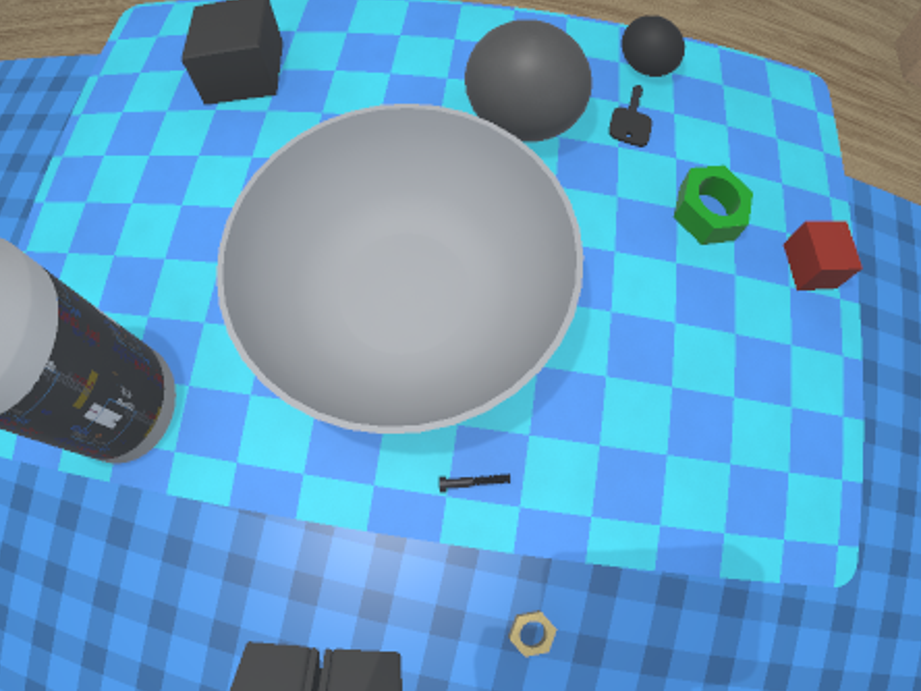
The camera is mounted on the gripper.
### What move in the plane perpendicular to the gripper's axis makes the tool tip face the ball at column 527, row 79 head-on (meters)? Return JSON. Positive means right and up.
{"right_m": 0.061, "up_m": 0.077}

### Does the end effector need a leftward or rightward shift to align with the surface at column 878, row 324? Return JSON.
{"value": "right"}

### Camera view: the bottle left or right of the gripper? Return JSON.
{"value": "left"}

### Which is the shorter reach from the fingertips, the bolt or the bowl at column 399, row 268? Return JSON.
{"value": "bolt"}

